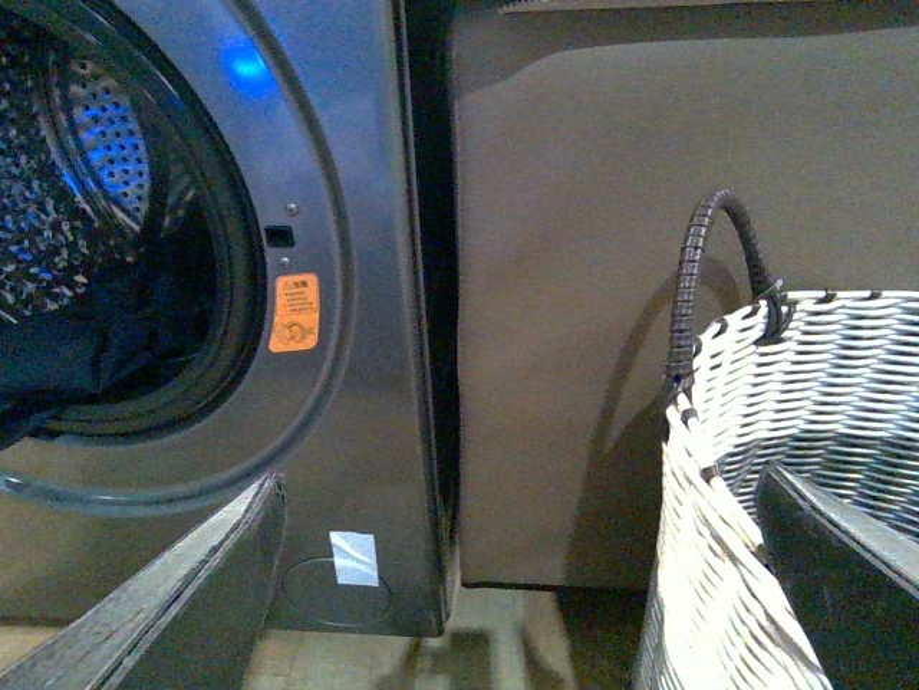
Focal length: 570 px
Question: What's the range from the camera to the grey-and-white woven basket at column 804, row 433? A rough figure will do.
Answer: 39 centimetres.

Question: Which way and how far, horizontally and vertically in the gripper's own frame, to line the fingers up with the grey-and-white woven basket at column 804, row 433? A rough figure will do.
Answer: 23 centimetres right, 18 centimetres down.

